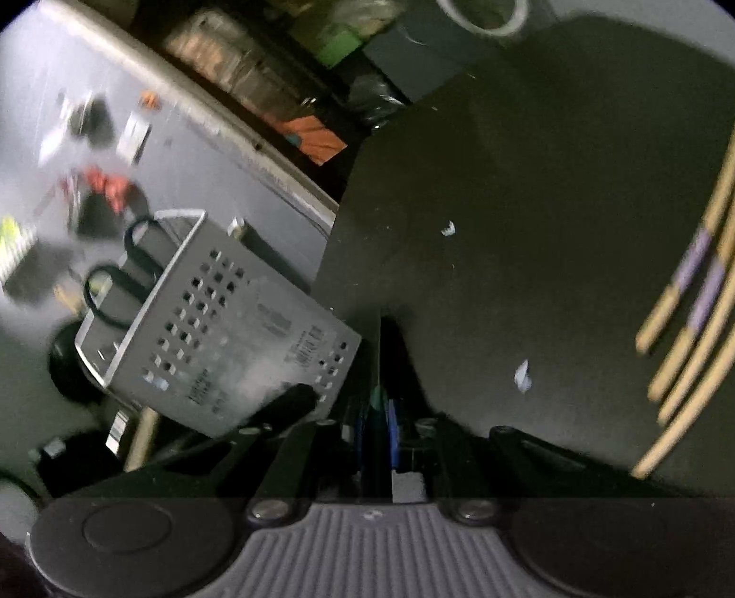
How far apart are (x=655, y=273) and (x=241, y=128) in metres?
1.088

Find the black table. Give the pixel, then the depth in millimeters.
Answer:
(536, 182), 231 millimeters

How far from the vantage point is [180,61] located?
0.816 meters

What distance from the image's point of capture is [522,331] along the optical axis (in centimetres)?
17.6

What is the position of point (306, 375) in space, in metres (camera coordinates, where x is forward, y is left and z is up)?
(0.238, 0.042, -0.053)

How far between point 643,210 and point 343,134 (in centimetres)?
172.6

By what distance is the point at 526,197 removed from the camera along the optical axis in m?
0.231

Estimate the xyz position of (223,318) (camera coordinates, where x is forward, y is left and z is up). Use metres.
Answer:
(0.206, 0.089, -0.011)

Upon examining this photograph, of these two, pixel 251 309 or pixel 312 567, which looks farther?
pixel 251 309

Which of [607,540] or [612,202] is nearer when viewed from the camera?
[607,540]

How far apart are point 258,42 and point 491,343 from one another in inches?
70.06

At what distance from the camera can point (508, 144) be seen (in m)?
0.284

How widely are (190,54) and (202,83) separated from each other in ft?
2.896

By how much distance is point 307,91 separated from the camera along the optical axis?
149.8 cm

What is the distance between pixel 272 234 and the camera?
3.897 ft

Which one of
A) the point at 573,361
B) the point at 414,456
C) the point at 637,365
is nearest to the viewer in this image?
the point at 414,456

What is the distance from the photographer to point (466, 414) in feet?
0.569

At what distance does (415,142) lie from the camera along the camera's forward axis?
44.5 centimetres
